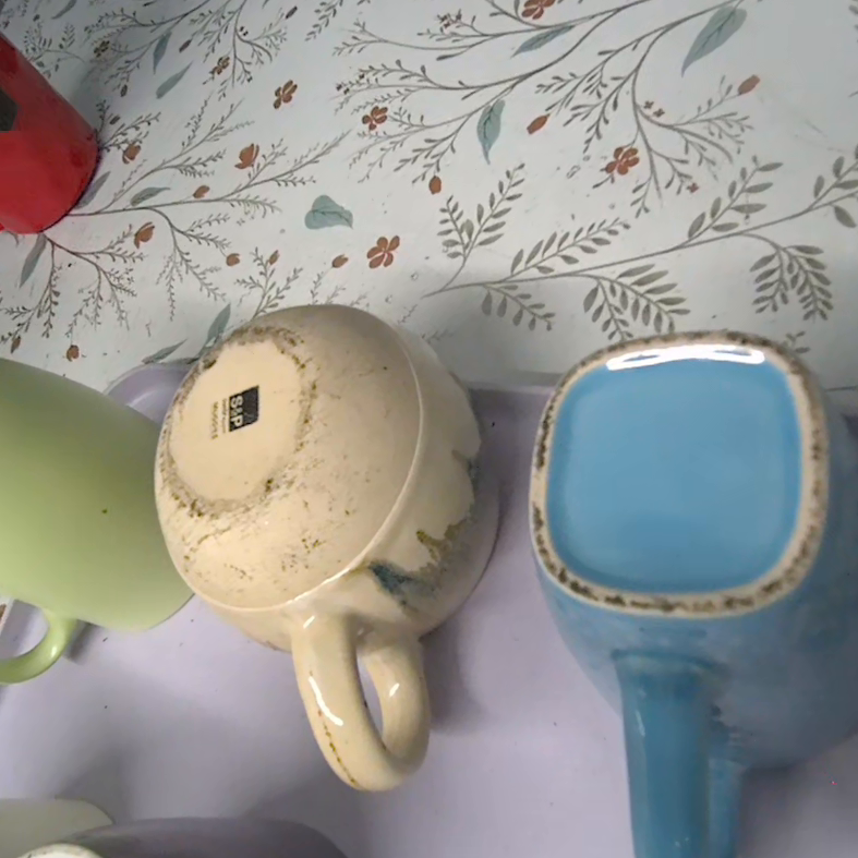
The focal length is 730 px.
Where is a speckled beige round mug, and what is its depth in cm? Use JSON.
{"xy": [330, 512], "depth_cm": 18.7}
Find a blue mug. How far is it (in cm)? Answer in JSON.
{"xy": [709, 535], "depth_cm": 12.1}
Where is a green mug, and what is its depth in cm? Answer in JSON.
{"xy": [11, 458], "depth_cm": 23.8}
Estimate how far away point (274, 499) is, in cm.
18.6
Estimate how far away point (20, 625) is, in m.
0.338
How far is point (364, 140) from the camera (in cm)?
36.2
